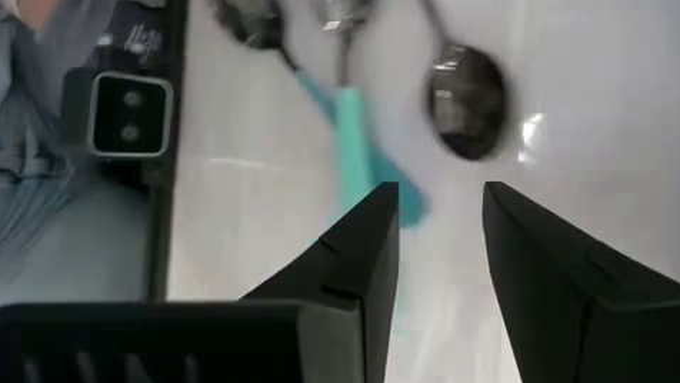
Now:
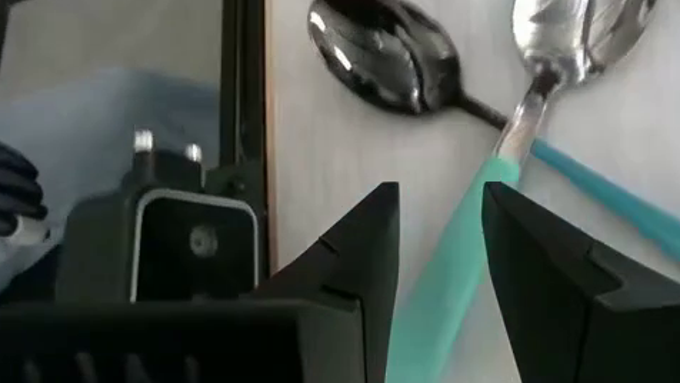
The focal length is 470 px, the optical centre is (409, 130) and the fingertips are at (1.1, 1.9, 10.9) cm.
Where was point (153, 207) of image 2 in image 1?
[107, 80]
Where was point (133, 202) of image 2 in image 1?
[92, 78]
